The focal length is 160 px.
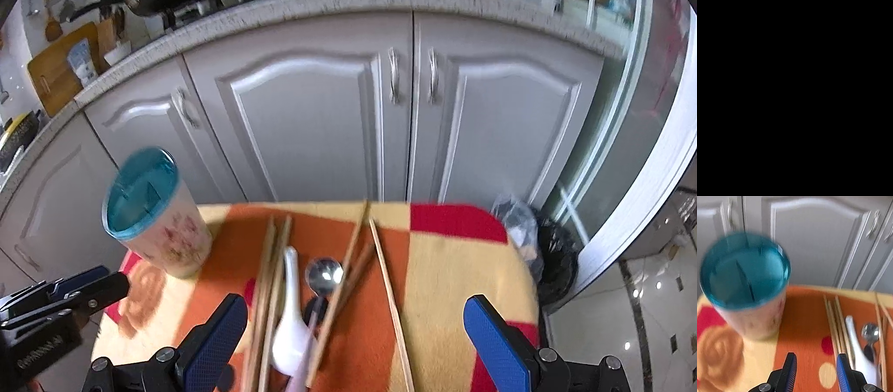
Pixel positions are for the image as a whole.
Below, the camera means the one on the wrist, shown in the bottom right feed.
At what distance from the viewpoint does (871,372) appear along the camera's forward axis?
8.61 inches

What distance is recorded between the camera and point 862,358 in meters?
0.238

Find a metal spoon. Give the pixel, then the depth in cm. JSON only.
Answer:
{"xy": [870, 333], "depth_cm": 26.5}

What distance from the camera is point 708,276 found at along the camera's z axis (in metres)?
0.193

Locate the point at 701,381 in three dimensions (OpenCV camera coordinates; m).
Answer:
(-0.165, 0.137, 0.205)

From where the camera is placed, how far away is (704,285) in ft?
0.583

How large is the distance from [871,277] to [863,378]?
2.104 feet

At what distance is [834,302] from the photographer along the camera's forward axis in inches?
12.56

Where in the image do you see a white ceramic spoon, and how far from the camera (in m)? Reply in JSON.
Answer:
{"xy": [859, 353], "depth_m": 0.245}

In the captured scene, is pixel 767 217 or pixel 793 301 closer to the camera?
pixel 793 301

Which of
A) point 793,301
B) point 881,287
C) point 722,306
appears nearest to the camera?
point 722,306

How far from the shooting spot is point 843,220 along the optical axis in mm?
450

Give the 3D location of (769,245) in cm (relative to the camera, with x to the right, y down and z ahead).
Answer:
(-3.9, -7.3, 22.8)

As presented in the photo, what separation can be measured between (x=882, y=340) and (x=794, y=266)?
1.424 feet

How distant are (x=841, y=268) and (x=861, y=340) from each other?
1.296 ft

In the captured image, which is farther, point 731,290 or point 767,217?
point 767,217

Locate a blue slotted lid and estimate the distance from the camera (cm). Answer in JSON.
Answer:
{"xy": [745, 273], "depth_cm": 24.5}

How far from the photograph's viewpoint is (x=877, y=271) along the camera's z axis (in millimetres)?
604

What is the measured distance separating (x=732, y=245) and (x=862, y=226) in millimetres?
418

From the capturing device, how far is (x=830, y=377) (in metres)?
0.224
